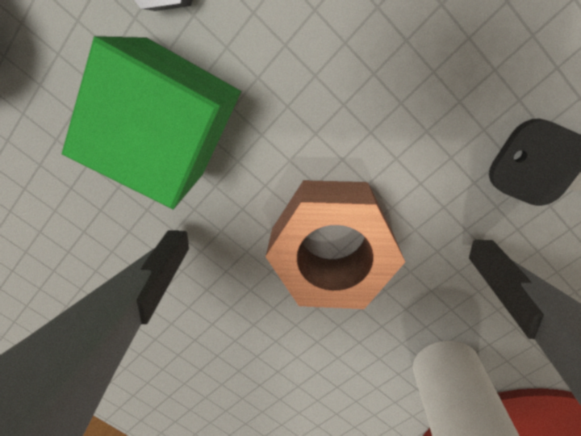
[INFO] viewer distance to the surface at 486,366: 16 cm.
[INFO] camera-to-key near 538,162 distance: 12 cm.
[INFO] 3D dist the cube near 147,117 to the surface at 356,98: 6 cm.
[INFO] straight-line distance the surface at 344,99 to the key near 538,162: 7 cm.
